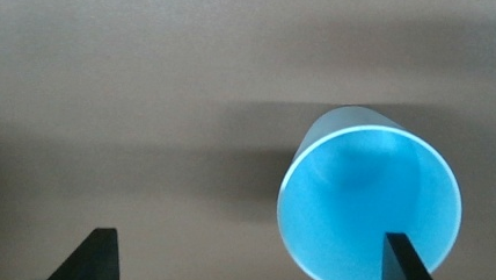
camera to the cup at (364, 179) distance pls
=> 27.1 cm.
What lateral offset separates the cup at (364, 179) from the gripper's fingertips?
=> 6.1 cm to the right.
